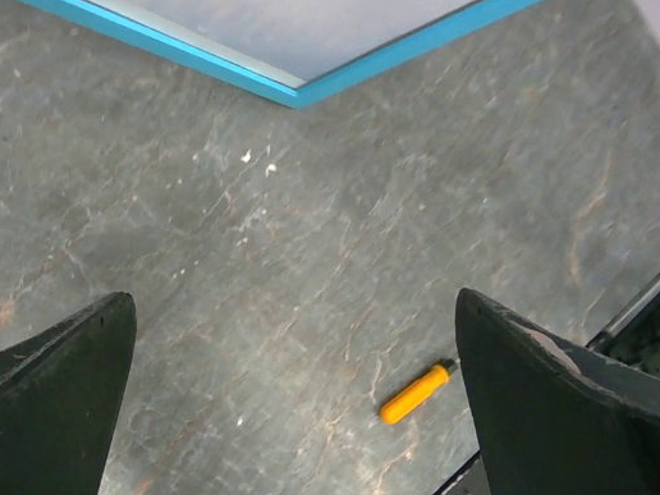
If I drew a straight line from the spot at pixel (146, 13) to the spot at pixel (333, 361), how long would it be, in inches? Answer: Straight line: 12.8in.
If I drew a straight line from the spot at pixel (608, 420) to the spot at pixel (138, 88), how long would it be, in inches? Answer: Straight line: 18.3in.
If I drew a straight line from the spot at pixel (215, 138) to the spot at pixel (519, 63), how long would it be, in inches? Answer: Straight line: 15.0in.
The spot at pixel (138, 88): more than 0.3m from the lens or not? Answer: yes
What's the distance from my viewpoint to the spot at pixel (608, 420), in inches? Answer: I'd say 3.0in.
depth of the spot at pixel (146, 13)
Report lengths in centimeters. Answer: It's 40.6cm away.
